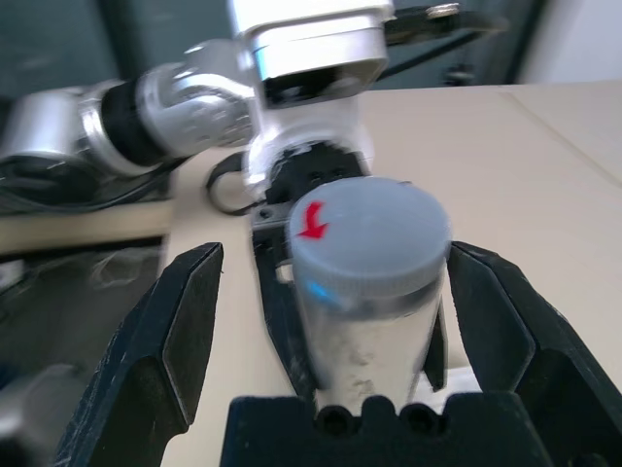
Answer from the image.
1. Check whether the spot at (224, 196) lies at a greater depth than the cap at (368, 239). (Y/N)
Y
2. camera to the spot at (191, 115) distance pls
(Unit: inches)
10.5 inches or so.
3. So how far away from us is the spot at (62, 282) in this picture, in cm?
Approximately 121.3 centimeters.
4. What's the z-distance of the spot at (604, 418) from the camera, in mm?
About 64 millimeters from the camera.
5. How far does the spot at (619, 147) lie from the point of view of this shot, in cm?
I'd say 59.7 centimeters.
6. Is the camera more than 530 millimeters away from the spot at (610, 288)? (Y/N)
N
